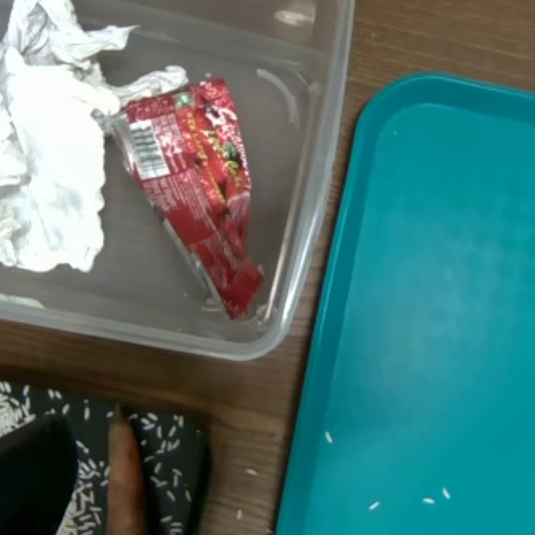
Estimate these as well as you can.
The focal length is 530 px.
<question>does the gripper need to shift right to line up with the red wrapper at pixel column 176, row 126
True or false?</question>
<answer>false</answer>
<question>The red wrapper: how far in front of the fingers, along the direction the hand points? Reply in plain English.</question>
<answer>Looks like 8.9 inches.</answer>
